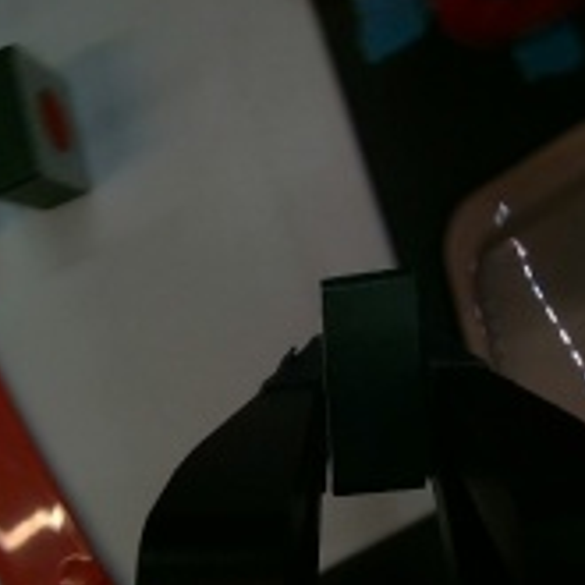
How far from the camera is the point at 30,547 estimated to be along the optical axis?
9.40 inches

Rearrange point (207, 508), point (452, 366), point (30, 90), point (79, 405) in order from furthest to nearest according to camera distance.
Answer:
point (79, 405) → point (30, 90) → point (452, 366) → point (207, 508)

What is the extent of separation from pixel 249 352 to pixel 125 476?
0.065m

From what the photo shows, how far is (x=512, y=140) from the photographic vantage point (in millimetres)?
212

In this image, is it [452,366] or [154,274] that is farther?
[154,274]

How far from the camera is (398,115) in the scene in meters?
0.219

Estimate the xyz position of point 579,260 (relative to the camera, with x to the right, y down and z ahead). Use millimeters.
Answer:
(113, -9, 209)

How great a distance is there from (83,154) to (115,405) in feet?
0.260

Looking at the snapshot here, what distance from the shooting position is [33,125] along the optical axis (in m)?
0.208

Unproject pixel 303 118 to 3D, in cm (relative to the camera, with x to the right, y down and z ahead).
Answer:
(0.5, -5.3, 22.5)

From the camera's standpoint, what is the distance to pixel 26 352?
0.242 metres

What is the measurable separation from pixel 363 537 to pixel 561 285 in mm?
109

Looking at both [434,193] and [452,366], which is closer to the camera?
[452,366]

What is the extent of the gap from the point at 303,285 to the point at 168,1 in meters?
0.104

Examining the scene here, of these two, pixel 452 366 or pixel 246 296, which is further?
pixel 246 296

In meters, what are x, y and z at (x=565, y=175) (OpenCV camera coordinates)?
(0.105, -0.034, 0.205)

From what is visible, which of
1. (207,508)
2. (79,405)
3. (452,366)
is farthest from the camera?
(79,405)

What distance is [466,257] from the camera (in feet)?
0.691

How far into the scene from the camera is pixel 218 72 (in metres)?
0.230

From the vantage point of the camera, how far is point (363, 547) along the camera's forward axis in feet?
0.723

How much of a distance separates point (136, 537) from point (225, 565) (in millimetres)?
180

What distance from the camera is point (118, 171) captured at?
0.236 meters

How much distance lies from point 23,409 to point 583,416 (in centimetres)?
23.0
